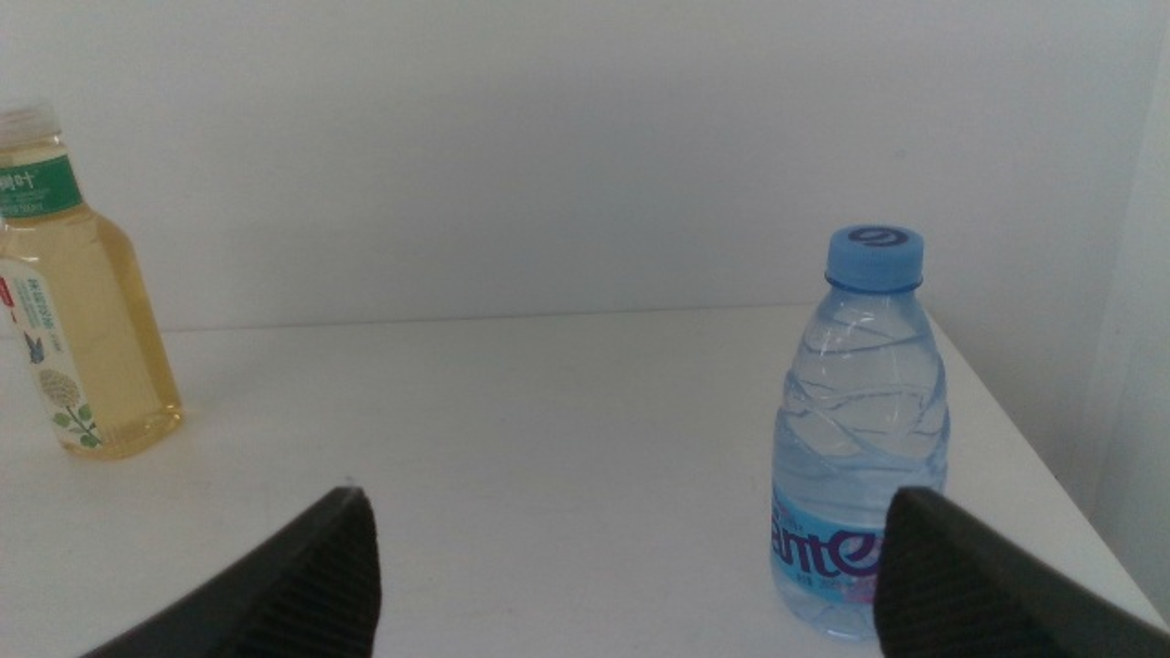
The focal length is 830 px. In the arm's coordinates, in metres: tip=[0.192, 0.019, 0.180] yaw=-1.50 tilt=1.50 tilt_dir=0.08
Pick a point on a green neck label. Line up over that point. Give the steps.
Green neck label: at (39, 185)
Where the gripper would land: below the image
Error right in the image ≈ -0.299 m
Error up in the image ≈ 0.334 m
Image right, in the arm's axes = (cos(yaw), sin(yaw)) = (cos(-1.50), sin(-1.50)) = (0.071, -0.997)
Image up, in the arm's axes = (-sin(yaw), cos(yaw)) = (0.997, 0.071)
Move = error right × image right + error up × image up = -0.299 × (0.071, -0.997) + 0.334 × (0.997, 0.071) = (0.312, 0.322) m
Target = tip + move = (0.192, 0.019) + (0.312, 0.322) = (0.504, 0.341) m
Distance to move = √(0.312² + 0.322²) = 0.448 m
Lined up before the move (within 0.02 m)? 0.448 ≥ 0.02, so no
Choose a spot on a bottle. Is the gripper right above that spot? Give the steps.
Bottle: at (863, 417)
Where the gripper would land: below the image
Error right in the image ≈ 0.087 m
Error up in the image ≈ 0.156 m
Image right, in the arm's axes = (cos(yaw), sin(yaw)) = (cos(-1.50), sin(-1.50)) = (0.071, -0.997)
Image up, in the arm's axes = (-sin(yaw), cos(yaw)) = (0.997, 0.071)
Move = error right × image right + error up × image up = 0.087 × (0.071, -0.997) + 0.156 × (0.997, 0.071) = (0.162, -0.076) m
Target = tip + move = (0.192, 0.019) + (0.162, -0.076) = (0.354, -0.057) m
Distance to move = √(0.162² + (-0.076)²) = 0.179 m
Lined up (within 0.02 m)? 0.179 ≥ 0.02, so no
